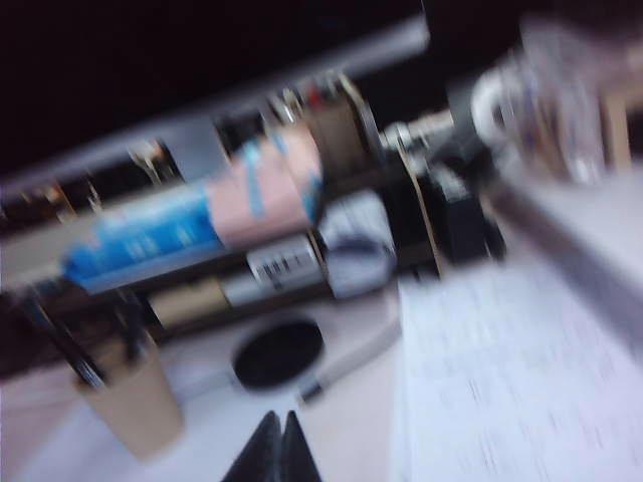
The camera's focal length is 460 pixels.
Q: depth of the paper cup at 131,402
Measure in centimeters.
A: 39.3 centimeters
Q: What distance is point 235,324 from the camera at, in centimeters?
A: 60.1 centimeters
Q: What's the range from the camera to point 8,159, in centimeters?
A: 55.0 centimeters
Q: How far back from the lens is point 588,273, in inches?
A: 17.8 inches
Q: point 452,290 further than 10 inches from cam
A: yep
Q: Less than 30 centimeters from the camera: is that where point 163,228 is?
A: nope
